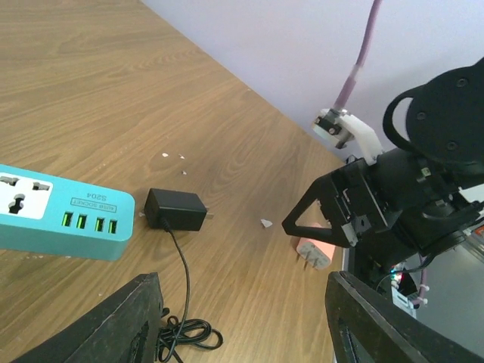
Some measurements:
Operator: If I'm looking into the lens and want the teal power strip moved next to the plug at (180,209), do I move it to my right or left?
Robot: left
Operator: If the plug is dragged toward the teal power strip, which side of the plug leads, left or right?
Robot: left
